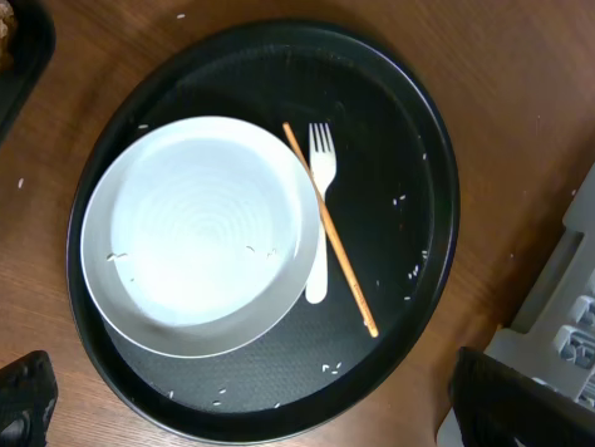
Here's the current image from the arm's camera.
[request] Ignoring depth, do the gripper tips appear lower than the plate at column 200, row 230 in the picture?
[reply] Yes.
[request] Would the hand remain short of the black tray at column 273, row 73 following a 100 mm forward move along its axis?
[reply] yes
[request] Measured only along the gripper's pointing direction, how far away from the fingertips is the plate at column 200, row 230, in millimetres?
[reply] Moving straight along its axis, the tool tip reaches the level of the plate at column 200, row 230 after 217 mm.
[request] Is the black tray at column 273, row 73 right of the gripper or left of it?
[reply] From the hand's current position, the black tray at column 273, row 73 is to the right.
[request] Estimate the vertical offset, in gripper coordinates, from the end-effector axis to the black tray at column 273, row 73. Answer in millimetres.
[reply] For the arm to point straight at the black tray at column 273, row 73, its up/down shift in the gripper frame is 40 mm up.
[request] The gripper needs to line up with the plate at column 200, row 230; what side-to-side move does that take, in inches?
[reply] Taken left-right from the claw, the plate at column 200, row 230 is located 1.8 in left.
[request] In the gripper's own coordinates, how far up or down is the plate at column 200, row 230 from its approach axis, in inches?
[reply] For the arm to point straight at the plate at column 200, row 230, its up/down shift in the tool frame is 2.8 in down.
